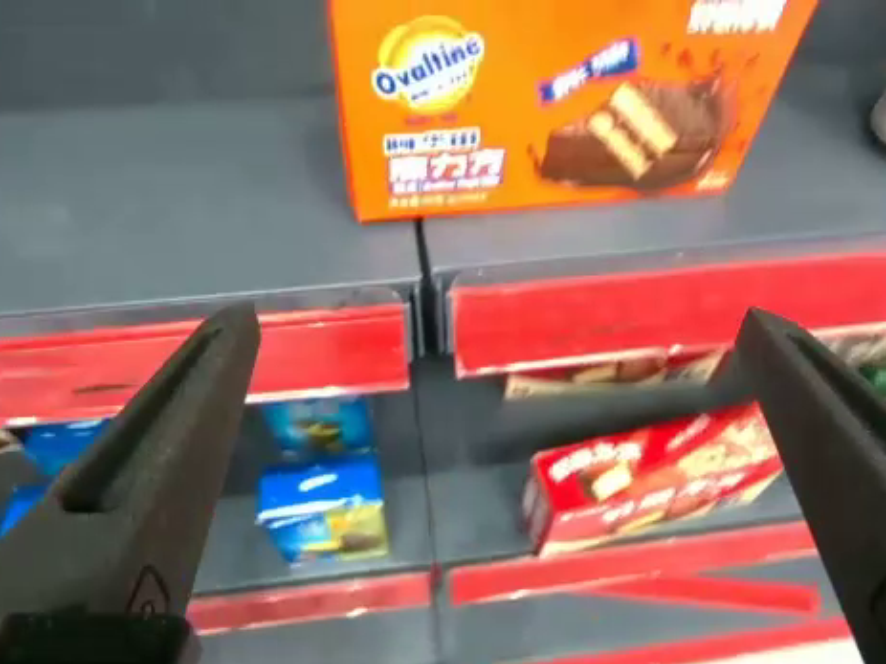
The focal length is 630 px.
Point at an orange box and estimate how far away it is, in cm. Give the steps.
Position in the image: (523, 104)
Edges: (341, 110), (766, 110)
Apparent size = 766 - 341 = 425 px
True size: about 17.6 cm
Distance from the camera = focal length * true size / apparent size = 630 * 17.6 / 425 = 26.1 cm
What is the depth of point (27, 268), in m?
0.273
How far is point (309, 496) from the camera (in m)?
0.509
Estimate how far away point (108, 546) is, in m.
0.070
